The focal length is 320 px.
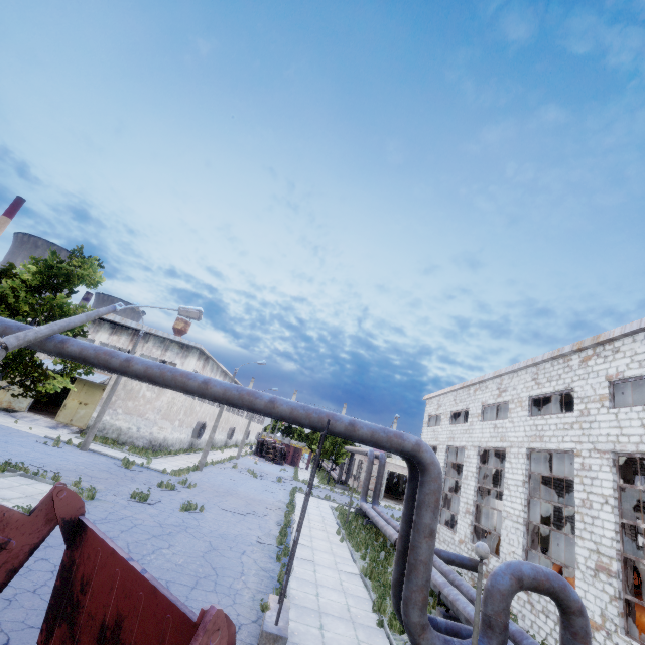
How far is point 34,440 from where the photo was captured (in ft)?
67.6

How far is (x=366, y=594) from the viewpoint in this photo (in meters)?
11.9

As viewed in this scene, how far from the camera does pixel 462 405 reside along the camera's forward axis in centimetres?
2319

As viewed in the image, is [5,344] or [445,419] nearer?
[5,344]

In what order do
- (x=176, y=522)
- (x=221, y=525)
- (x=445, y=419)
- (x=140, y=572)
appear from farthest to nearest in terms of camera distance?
1. (x=445, y=419)
2. (x=221, y=525)
3. (x=176, y=522)
4. (x=140, y=572)

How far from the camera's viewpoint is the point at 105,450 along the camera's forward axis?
78.0 ft

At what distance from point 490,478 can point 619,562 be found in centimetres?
1995

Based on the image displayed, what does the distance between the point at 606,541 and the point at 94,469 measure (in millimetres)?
23327

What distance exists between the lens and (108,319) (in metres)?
31.3

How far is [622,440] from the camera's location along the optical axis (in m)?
11.0

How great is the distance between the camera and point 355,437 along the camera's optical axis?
8508 mm

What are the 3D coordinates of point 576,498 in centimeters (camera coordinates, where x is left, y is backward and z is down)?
(-951, -1205, 657)

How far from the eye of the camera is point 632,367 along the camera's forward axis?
37.1ft

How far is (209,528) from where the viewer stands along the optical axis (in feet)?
45.7

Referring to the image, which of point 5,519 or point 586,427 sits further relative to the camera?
point 586,427

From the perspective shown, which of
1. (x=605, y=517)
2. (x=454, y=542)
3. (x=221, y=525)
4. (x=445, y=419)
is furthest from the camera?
(x=445, y=419)

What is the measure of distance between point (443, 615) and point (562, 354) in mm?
11338

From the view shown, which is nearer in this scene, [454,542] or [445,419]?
[454,542]

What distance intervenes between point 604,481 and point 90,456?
26803 mm

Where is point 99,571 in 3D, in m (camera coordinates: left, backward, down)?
(2.50, -3.61, 2.79)

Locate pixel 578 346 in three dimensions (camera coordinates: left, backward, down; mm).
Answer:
(-10824, -13609, 999)

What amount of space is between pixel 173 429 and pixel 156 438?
249cm

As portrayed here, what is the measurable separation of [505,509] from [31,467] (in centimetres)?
2281
